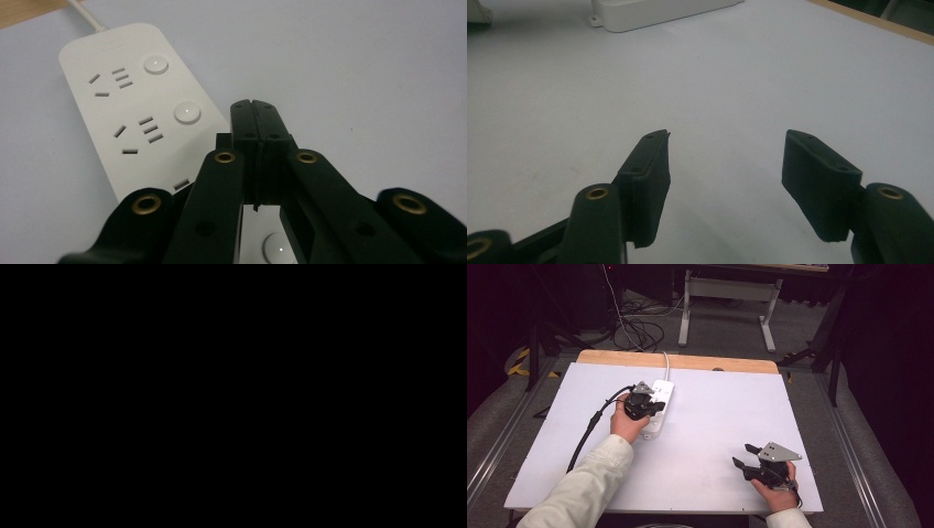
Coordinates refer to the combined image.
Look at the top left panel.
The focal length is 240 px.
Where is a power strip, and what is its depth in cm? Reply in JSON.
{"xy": [104, 110], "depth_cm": 13.3}
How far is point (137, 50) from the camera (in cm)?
15.8
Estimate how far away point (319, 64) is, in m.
0.222
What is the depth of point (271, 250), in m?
0.104
